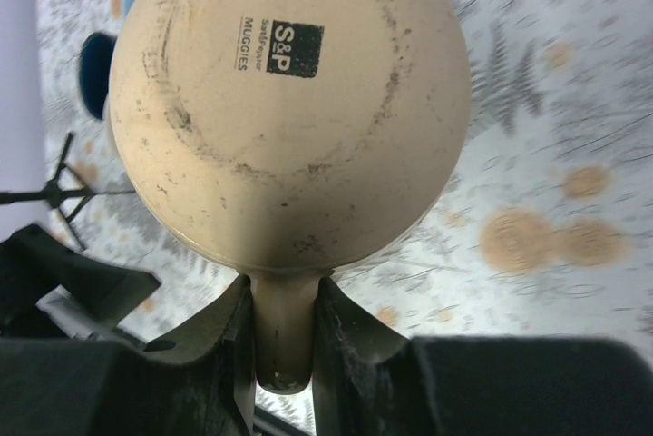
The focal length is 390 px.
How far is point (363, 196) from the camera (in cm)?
8.5
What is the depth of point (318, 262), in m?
0.091
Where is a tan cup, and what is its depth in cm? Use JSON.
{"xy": [289, 104], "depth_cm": 8.0}
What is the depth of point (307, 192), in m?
0.084
